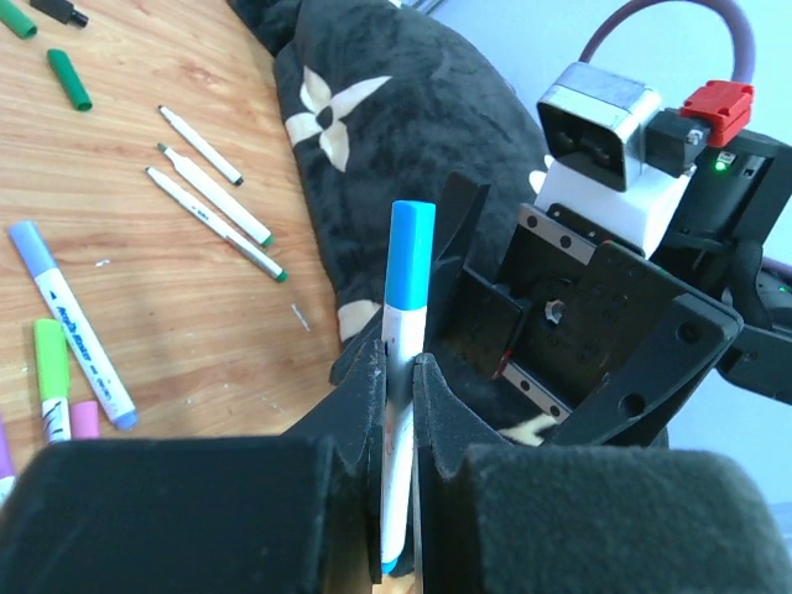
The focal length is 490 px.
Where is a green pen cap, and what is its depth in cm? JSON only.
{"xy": [47, 331], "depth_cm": 23.7}
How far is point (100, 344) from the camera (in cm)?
26.5
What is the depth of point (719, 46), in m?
0.61
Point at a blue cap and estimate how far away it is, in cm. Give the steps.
Location: (408, 271)
Edge pixels: (404, 310), (414, 201)
Apparent span = √((414 - 404)² + (310 - 201)²) = 109 px
Actual span ≈ 3.0 cm
Distance = focal length · actual span / apparent span = 490 · 3.0 / 109 = 13.5 cm
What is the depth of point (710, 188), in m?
0.23
